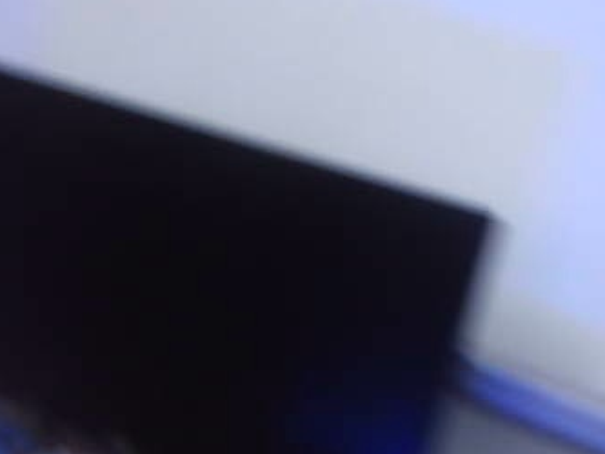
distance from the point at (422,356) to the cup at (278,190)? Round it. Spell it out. no cup in this image
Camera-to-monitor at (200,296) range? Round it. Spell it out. seventy-two centimetres
